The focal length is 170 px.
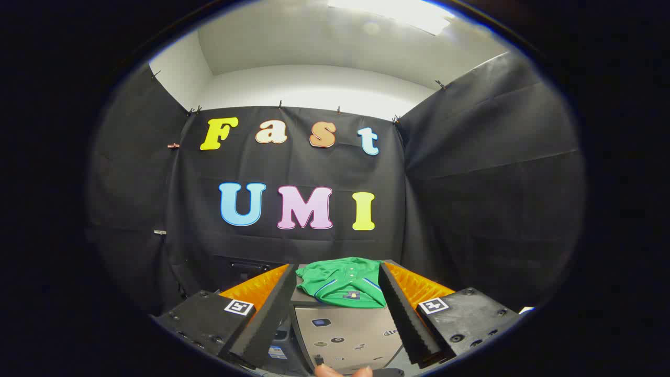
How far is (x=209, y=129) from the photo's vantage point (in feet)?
3.337

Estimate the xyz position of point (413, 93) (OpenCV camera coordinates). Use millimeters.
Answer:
(983, -1541, 1708)

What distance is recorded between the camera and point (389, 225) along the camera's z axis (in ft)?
3.803

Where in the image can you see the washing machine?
[350,335]

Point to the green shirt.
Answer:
[343,283]

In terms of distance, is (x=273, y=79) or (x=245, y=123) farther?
(x=273, y=79)

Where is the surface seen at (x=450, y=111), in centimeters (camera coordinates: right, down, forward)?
(65.4, -56.2, 72.4)

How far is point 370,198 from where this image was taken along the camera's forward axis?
3.896 feet

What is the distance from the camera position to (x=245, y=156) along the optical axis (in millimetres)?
1051

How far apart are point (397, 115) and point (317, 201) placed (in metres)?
1.266

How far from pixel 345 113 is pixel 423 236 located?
127.8cm

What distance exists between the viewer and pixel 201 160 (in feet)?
3.128

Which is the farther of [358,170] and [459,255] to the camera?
[358,170]

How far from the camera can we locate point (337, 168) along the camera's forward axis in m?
1.194

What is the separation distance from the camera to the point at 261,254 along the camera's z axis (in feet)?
3.067

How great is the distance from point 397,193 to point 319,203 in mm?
571

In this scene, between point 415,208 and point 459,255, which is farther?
point 415,208

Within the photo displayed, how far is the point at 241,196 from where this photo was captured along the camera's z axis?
3.236 feet

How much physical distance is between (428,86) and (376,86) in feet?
2.922
